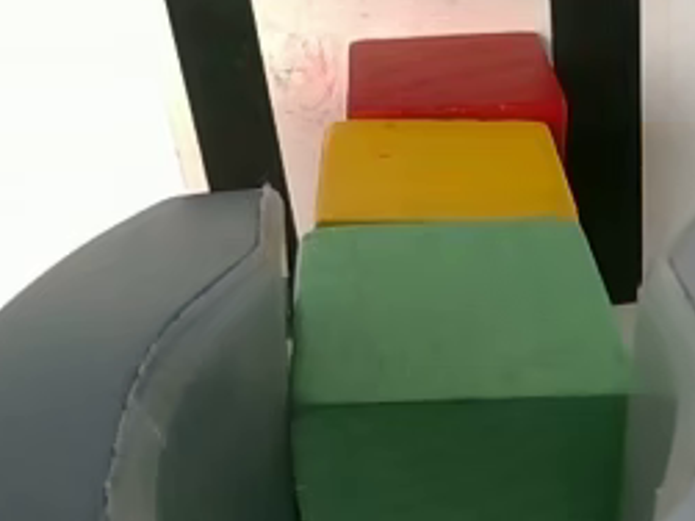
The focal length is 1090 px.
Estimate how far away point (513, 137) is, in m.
0.18
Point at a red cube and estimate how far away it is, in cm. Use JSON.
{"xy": [497, 76], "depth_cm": 20.6}
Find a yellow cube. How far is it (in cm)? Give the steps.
Pixel: (386, 167)
Edges: (322, 171), (563, 171)
Size in the image = 563 - 322 = 241 px
Real size ≈ 3.8 cm
Depth = focal length · real size / size in the image = 1090 · 3.8 / 241 = 17.2 cm
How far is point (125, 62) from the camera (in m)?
0.24
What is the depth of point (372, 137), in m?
0.18
